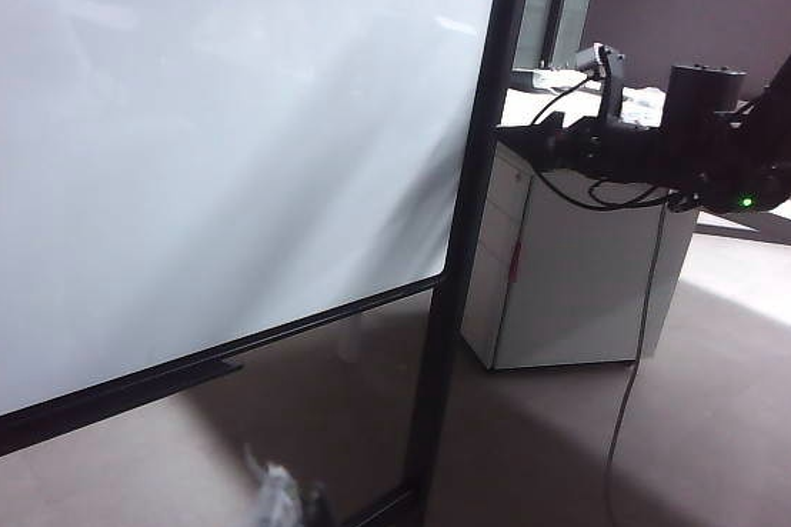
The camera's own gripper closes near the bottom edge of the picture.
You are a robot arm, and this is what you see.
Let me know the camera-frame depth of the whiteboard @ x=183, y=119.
47.5 cm

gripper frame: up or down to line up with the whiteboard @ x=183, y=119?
down

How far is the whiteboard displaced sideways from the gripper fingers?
left 12.5 cm

